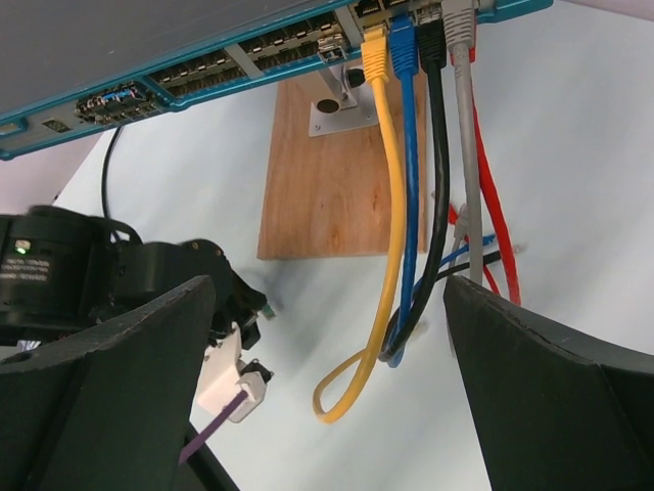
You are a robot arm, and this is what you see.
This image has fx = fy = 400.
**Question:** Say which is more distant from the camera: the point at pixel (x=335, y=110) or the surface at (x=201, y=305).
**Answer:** point at pixel (x=335, y=110)

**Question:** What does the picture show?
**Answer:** It shows colourful cables plugged into a network device, seen between two dark gripper fingers, with a black robot arm at the left.

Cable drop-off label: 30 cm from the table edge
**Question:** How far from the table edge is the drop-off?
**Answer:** The drop-off is 30 cm from the table edge.

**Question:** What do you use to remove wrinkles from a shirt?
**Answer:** A clothes iron

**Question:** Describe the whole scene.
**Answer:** A piece of network equipment with a teal edge and a row of ports stretches across the top, with yellow, blue, black, grey and red cables hanging from it. Behind the cables, a wooden board lies on a pale surface with a metal mount on it. A black robot arm is at the left, and two dark gripper fingers reach in from the bottom corners.

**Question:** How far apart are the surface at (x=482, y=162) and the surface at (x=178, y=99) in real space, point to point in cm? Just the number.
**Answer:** 20.6

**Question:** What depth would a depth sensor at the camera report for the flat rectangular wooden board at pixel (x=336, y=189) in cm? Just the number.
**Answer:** 50.0

